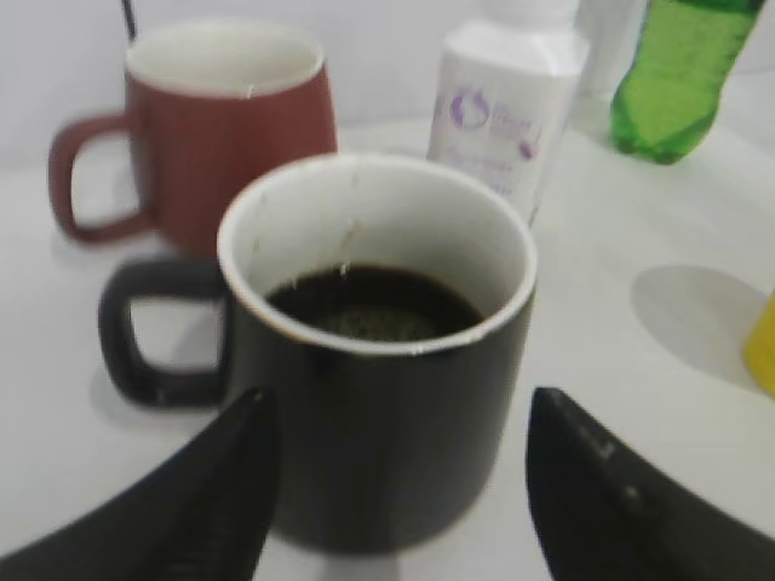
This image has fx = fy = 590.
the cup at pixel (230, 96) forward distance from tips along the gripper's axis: 12.3 cm
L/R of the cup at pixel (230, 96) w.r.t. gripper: left
